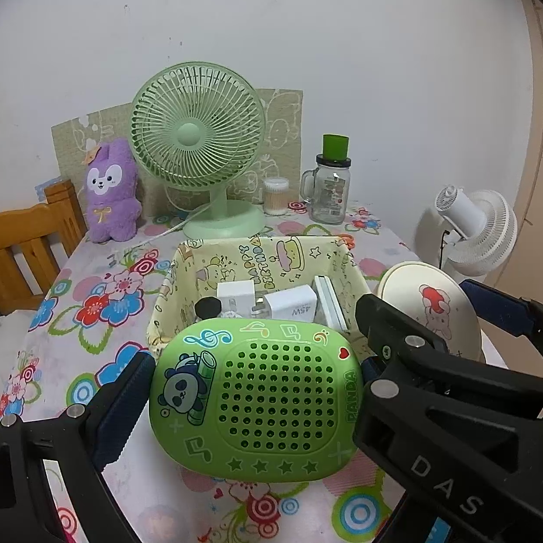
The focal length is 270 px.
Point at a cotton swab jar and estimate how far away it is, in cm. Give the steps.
Pixel: (275, 194)
Opposite edges: (276, 177), (276, 216)
Size in pixels = 216 - 177 = 39 px
True size: about 8.7 cm
Depth = focal length * true size / size in pixels = 270 * 8.7 / 39 = 60.2 cm
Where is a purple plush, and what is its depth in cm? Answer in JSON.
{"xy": [109, 191], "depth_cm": 46.2}
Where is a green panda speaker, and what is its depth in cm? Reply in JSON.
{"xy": [257, 395], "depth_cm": 10.0}
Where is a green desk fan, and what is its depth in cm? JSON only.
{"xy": [199, 129], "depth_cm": 32.4}
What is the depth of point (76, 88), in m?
0.374
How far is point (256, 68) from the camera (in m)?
0.442
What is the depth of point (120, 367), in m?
0.279
